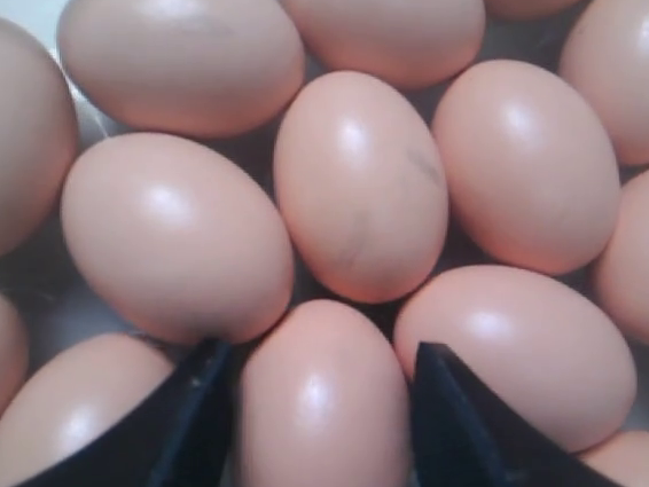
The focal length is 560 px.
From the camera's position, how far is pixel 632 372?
129 mm

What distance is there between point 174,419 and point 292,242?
0.060 m

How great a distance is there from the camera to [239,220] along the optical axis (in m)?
0.120

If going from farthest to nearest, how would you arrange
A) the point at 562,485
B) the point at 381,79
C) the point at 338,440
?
the point at 381,79 → the point at 338,440 → the point at 562,485

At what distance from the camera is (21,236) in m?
0.125

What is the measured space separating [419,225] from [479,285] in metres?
0.020

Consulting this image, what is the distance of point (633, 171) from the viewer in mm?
159

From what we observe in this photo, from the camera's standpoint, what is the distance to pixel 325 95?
0.427ft

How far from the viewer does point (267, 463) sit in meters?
0.074

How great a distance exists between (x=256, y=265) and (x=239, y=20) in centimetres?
5.5

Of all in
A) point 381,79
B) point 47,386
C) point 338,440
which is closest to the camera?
point 338,440

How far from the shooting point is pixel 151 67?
0.124 metres

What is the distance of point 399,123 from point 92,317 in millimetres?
95

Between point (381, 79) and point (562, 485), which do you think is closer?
point (562, 485)

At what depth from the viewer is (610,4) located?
0.150m

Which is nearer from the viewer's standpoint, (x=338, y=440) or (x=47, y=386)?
(x=338, y=440)

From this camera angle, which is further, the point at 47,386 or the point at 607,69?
the point at 607,69

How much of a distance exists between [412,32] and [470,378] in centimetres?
8.4

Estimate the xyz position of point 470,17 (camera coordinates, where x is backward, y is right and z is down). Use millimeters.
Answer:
(-143, 37, -58)

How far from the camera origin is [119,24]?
0.123 meters

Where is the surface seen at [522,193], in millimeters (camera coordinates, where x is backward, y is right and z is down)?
(-135, 47, -12)

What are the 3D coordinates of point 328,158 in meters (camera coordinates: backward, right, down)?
(-0.127, 0.001, -0.019)
